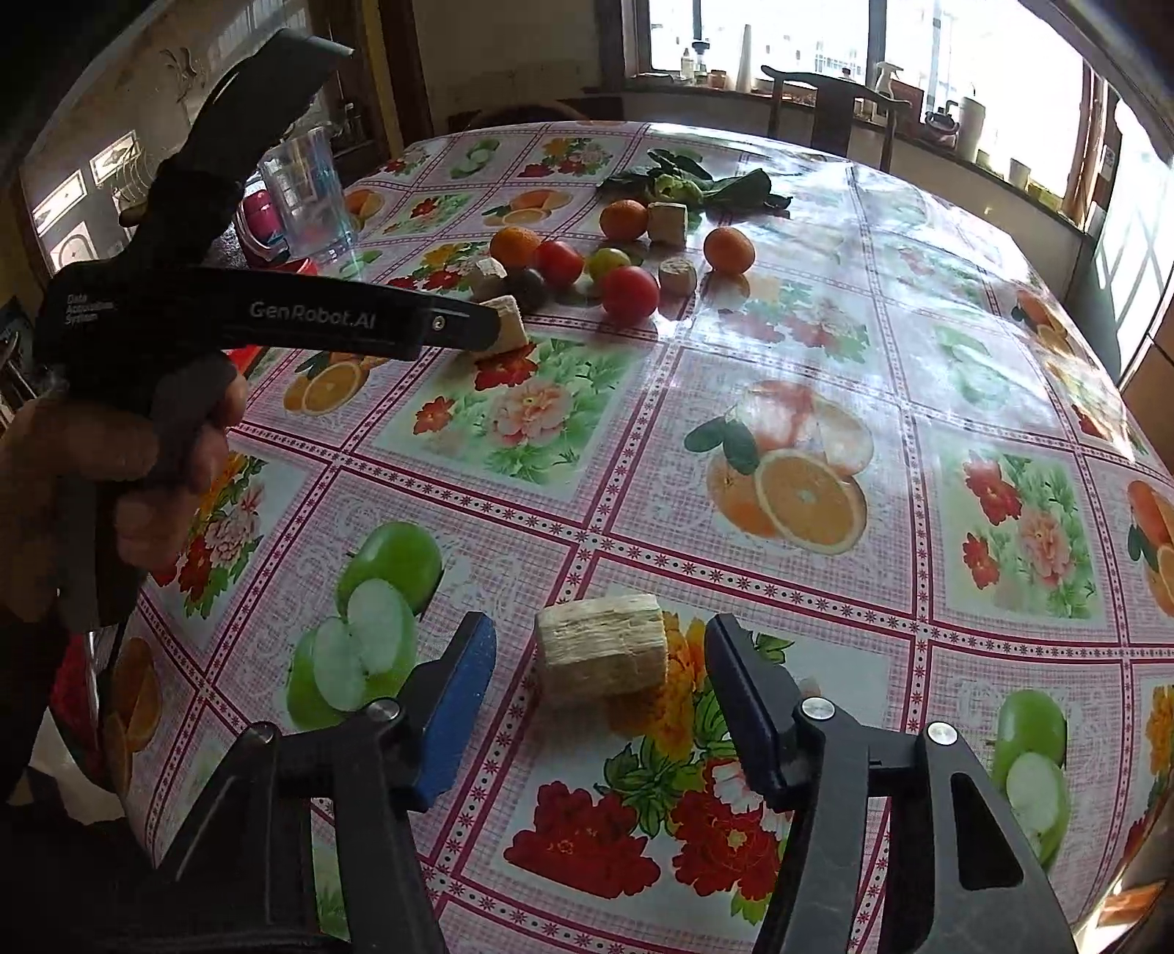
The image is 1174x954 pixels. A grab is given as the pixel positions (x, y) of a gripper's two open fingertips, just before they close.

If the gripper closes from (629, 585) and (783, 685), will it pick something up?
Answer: No

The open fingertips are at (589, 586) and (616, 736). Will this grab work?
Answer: Yes

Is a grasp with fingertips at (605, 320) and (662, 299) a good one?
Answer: Yes

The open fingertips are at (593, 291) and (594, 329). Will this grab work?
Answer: No

